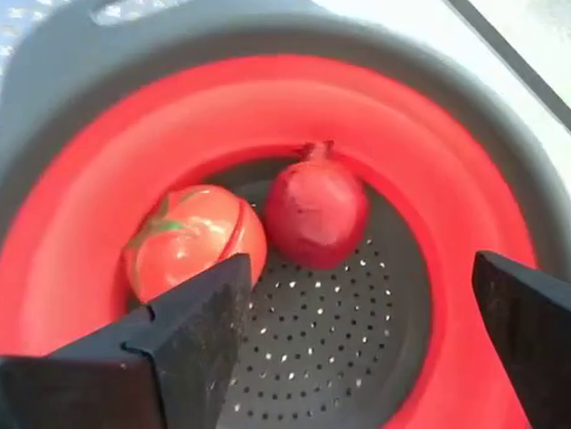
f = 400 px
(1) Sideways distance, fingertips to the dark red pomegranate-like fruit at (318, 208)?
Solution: 1.7 cm left
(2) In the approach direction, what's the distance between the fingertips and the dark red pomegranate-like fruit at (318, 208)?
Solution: 5.5 cm
